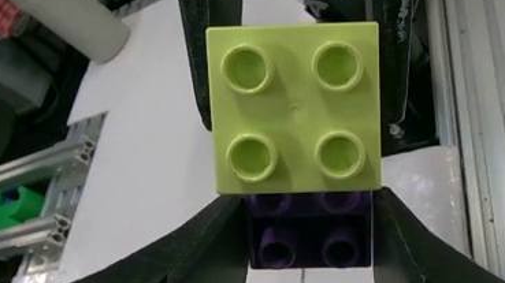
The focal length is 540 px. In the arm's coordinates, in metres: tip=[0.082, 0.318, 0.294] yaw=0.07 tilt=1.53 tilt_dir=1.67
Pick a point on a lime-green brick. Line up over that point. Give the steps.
Lime-green brick: at (293, 88)
Where the gripper would land: (309, 197)
Gap right in the picture ≈ 0.025 m (measured in the arm's xy plane; from this camera angle, the point appears left of the landing spot)
Gap up in the picture ≈ -0.009 m (measured in the arm's xy plane; from this camera angle, the point appears above the landing spot)
Picture right, in the arm's axes = (cos(yaw), sin(yaw)) = (cos(0.07), sin(0.07)) = (0.998, 0.070)
Picture up, in the arm's axes = (-sin(yaw), cos(yaw)) = (-0.070, 0.998)
Move = gap right × picture right + gap up × picture up = 0.025 × (0.998, 0.070) + (-0.009) × (-0.070, 0.998) = (0.026, -0.007) m
Goal = tip + move = (0.082, 0.318) + (0.026, -0.007) = (0.108, 0.311) m
Distance to move = √(0.026² + (-0.007)²) = 0.027 m
Lined up before moving (within 0.02 m)? 0.027 ≥ 0.02, so no
